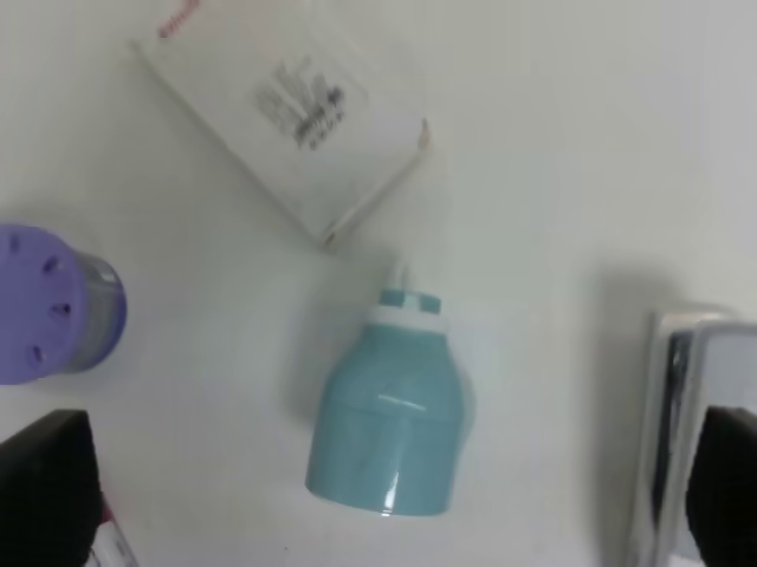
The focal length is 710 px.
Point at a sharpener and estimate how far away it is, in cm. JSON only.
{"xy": [390, 427], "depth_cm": 27.0}
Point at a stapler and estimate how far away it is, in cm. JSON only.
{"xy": [686, 438], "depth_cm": 27.2}
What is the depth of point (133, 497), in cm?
37.3
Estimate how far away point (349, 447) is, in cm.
27.2
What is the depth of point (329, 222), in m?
0.343
